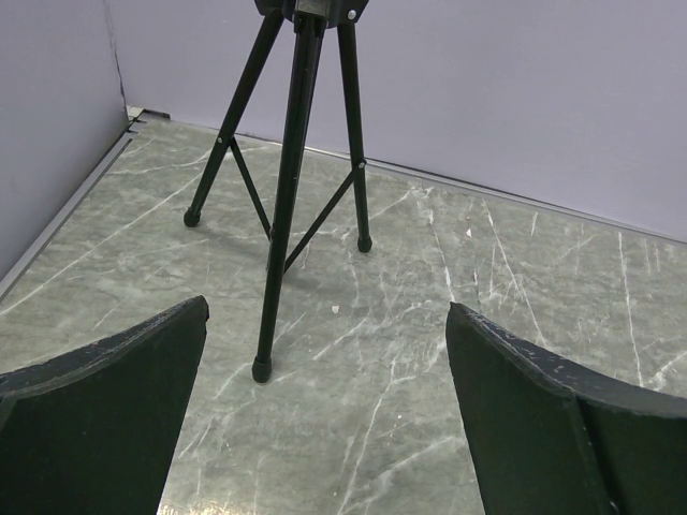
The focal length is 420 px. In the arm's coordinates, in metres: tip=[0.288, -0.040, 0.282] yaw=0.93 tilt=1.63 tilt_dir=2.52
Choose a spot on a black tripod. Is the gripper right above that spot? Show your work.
Black tripod: pixel (308, 18)
Spot straight below the gripper: (260, 498)
Offset right in the picture ≈ -0.026 m, after correcting for the viewing angle (in raw pixels, the point is right of the landing spot)
Offset up in the picture ≈ 0.187 m
Picture right, in the arm's axes = (cos(yaw), sin(yaw)) = (cos(0.93), sin(0.93)) = (0.598, 0.802)
Picture up, in the arm's axes = (-sin(yaw), cos(yaw)) = (-0.802, 0.598)
Move = offset right × picture right + offset up × picture up = -0.026 × (0.598, 0.802) + 0.187 × (-0.802, 0.598) = (-0.166, 0.091) m
Goal = tip + move = (0.288, -0.040) + (-0.166, 0.091) = (0.122, 0.051) m
Length of the move = √((-0.166)² + 0.091²) = 0.189 m
Lined up (within 0.02 m)? 0.189 ≥ 0.02, so no
